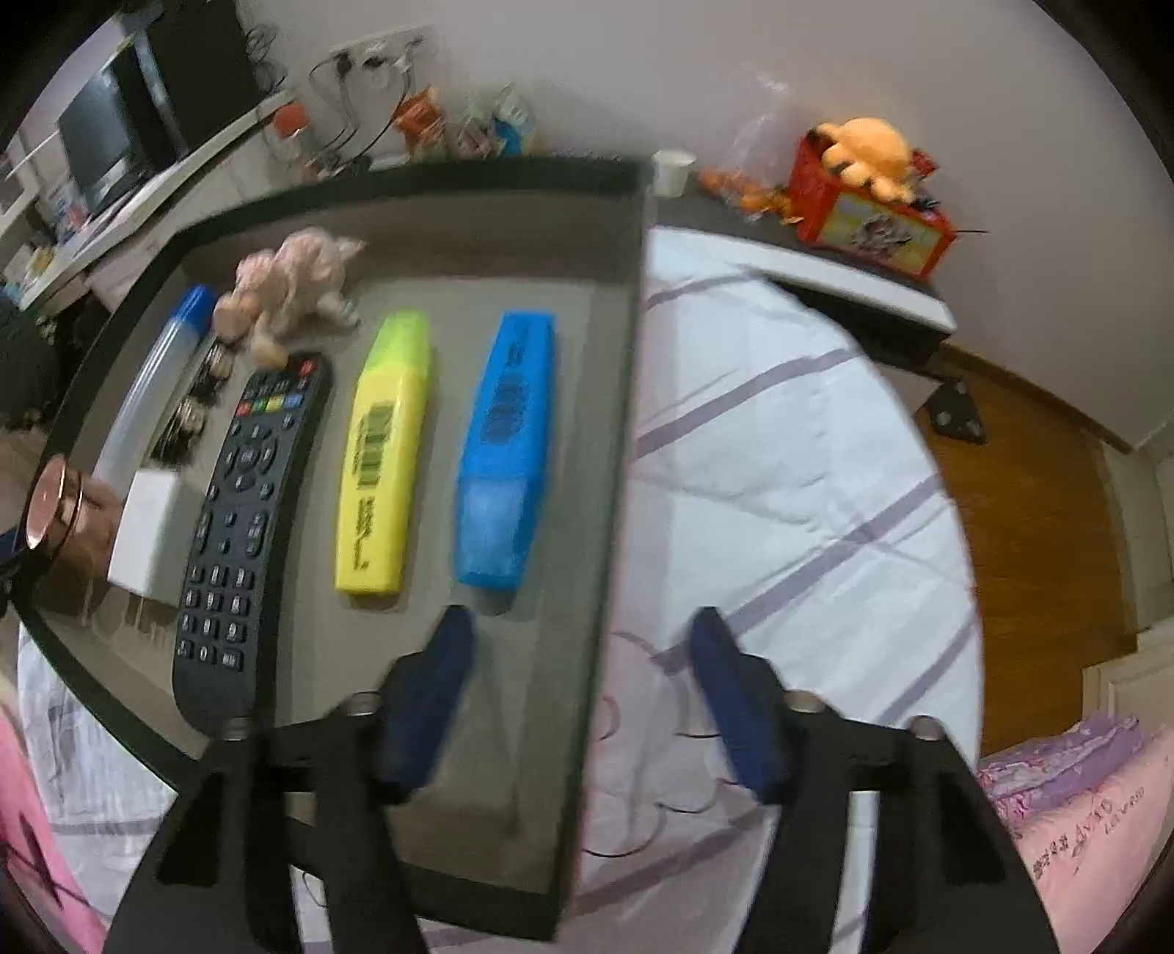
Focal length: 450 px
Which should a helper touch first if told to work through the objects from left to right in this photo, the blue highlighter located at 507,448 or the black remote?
the black remote
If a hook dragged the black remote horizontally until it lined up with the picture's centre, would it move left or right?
right
